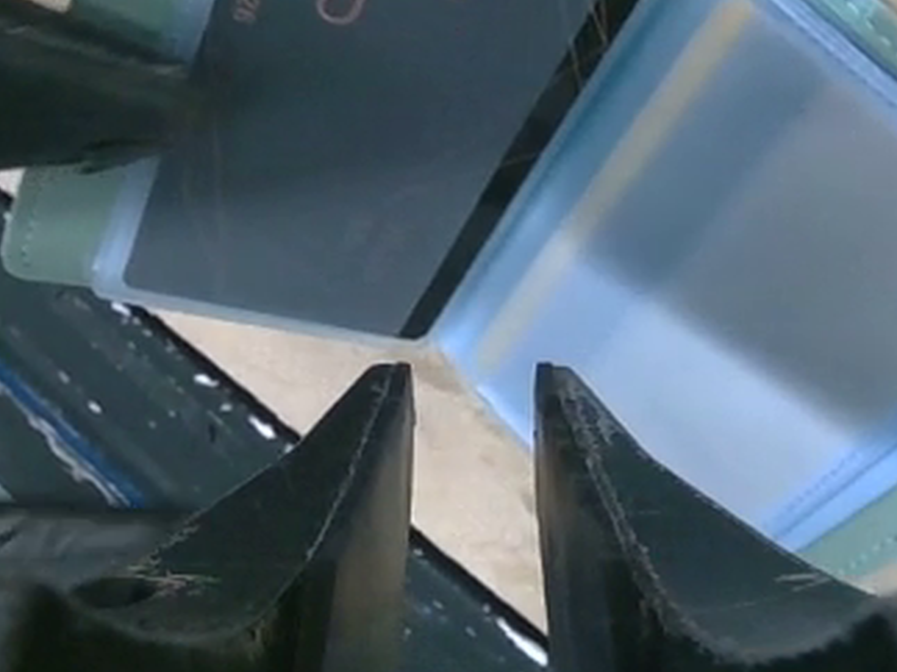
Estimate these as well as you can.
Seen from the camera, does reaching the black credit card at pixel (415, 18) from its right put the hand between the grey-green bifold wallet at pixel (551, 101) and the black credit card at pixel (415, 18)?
yes
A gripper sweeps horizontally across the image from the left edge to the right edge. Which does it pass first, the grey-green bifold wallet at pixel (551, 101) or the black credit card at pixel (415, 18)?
the black credit card
